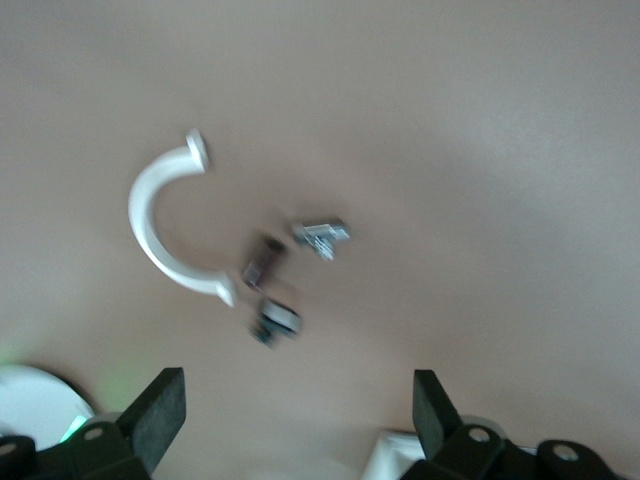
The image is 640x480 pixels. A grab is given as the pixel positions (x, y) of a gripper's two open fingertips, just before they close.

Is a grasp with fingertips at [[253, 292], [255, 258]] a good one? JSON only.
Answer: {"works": false, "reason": "finger_hits_object"}

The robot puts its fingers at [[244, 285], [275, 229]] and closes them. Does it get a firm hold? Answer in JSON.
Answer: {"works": true}

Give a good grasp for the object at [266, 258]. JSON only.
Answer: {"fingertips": [[246, 251], [281, 270]]}

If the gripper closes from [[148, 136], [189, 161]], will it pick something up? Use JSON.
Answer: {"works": false, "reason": "finger_hits_object"}

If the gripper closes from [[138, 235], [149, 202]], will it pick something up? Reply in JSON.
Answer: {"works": false, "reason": "finger_hits_object"}

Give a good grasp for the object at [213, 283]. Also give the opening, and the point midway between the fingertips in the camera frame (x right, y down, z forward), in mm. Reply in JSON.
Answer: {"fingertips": [[132, 231], [160, 229]], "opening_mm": 34, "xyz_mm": [-208, -16, 455]}

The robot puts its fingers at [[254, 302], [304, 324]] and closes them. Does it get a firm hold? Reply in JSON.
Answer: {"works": true}

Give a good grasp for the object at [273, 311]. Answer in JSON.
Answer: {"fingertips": [[254, 306], [304, 320]]}

